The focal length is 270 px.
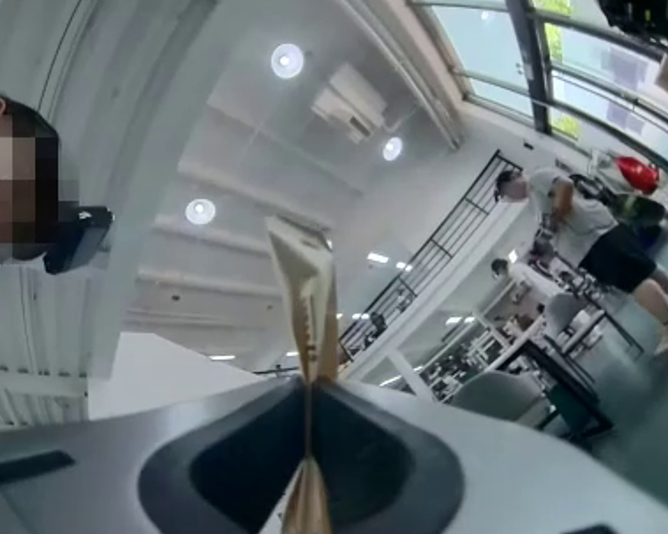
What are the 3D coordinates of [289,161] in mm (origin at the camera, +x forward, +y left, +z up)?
(5715, 995, 2420)

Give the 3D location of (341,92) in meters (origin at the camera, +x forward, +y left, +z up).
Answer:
(4.270, -0.165, 3.179)

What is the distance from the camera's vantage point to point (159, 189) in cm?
134.3

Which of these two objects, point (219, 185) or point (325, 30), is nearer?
point (325, 30)

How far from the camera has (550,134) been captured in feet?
12.235

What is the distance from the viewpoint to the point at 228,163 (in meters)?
5.016

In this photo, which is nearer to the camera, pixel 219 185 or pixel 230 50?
pixel 230 50

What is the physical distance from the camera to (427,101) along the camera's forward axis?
4.769 m

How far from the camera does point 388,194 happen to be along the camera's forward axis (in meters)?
7.190

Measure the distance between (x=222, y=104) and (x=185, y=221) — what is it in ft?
9.079

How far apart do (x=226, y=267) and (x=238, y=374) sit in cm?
361.2

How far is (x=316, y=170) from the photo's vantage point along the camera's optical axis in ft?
20.548

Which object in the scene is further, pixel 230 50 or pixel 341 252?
pixel 341 252

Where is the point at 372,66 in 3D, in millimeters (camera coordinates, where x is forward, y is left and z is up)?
(4698, -875, 4203)

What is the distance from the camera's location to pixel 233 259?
7.000 metres

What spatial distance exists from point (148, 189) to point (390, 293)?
6681mm

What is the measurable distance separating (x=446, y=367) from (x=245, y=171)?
6163 millimetres

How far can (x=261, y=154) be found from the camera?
5.251 meters

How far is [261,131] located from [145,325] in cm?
623.6

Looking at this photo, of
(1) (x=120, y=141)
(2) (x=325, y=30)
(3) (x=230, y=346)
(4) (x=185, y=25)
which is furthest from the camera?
(3) (x=230, y=346)

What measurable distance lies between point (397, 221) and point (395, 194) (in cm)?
75.7

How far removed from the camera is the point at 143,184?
1.303 m

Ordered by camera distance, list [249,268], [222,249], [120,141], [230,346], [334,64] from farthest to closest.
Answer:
[230,346], [249,268], [222,249], [334,64], [120,141]
